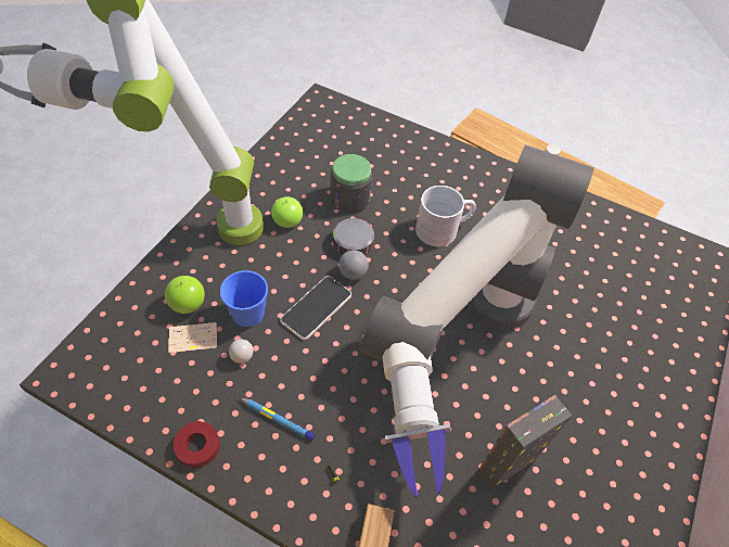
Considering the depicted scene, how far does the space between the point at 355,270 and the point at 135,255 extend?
1.375 m

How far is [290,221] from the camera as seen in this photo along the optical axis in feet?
4.145

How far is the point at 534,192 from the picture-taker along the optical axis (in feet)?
3.125

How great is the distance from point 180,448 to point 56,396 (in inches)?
9.73

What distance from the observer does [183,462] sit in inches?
38.72

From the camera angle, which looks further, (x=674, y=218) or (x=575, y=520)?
(x=674, y=218)

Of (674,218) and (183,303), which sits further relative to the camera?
(674,218)

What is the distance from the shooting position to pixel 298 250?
126.6cm

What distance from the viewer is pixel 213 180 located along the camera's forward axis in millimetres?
1122

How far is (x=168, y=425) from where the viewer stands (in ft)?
3.383

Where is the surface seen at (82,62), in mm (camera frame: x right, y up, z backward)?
(-433, 325, -945)

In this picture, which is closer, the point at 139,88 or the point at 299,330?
the point at 139,88

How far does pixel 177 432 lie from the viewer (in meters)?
1.026

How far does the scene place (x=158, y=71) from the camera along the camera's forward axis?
0.913 m

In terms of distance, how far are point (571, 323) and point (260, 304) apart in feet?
1.975

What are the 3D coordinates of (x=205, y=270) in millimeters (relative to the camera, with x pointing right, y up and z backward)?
(-317, 5, -1222)

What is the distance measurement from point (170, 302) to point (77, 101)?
37.2 cm
